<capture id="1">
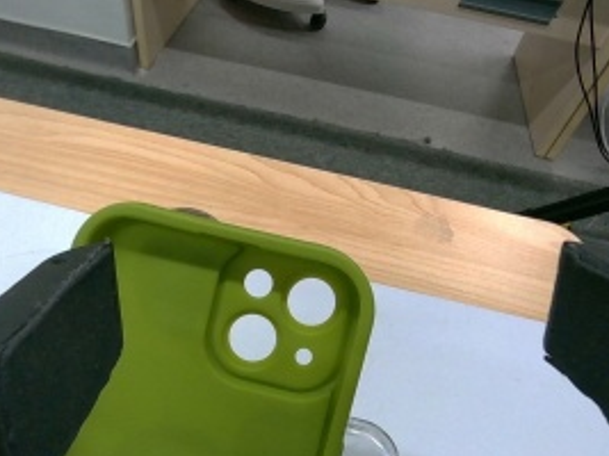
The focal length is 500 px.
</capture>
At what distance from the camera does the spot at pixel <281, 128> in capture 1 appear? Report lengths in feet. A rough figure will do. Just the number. 4
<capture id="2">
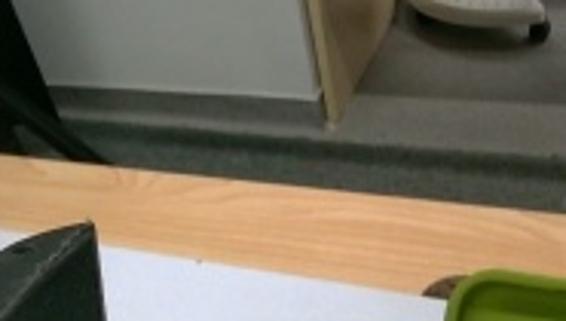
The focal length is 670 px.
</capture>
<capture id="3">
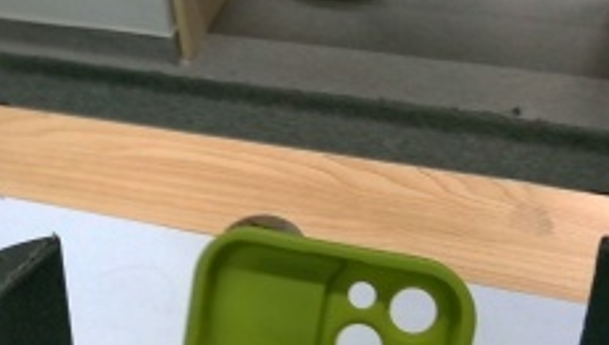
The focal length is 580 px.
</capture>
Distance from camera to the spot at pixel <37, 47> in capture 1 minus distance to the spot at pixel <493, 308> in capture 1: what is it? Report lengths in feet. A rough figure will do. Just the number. 4
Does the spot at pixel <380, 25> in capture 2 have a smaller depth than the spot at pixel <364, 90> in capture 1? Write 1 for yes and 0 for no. 0
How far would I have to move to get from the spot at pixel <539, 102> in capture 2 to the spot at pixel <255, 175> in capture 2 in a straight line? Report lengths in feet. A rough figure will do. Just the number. 2
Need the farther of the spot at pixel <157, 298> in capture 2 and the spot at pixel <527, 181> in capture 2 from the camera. spot at pixel <527, 181> in capture 2
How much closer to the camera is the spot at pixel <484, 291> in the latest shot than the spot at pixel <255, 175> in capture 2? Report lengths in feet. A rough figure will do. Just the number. 4
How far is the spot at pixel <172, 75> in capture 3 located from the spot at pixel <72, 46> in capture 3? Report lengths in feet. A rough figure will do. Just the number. 1
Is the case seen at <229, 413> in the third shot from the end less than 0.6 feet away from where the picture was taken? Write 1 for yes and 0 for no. 1
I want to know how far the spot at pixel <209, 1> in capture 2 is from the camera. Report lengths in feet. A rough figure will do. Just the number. 5
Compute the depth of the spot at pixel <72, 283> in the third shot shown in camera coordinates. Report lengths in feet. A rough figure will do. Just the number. 1
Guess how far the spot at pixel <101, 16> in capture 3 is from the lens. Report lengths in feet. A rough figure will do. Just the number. 5
